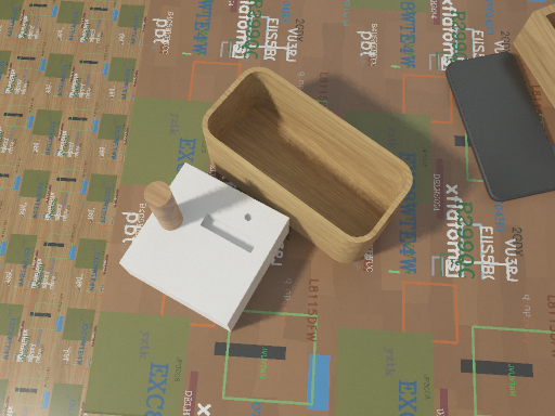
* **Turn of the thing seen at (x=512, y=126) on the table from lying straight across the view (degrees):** 77
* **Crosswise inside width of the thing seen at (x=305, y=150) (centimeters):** 7.8
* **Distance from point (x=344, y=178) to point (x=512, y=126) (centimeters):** 17.8
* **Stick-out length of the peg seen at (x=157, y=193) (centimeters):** 6.6
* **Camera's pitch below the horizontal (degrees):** 71
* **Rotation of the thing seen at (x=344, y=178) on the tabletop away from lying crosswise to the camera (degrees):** 38
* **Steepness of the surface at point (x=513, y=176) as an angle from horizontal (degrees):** 0
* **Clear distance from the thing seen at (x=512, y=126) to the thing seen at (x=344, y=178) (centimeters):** 8.9
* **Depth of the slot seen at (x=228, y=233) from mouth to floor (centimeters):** 1.1
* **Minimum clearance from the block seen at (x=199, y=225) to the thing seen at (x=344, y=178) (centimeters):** 0.6
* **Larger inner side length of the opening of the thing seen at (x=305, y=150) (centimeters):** 17.4
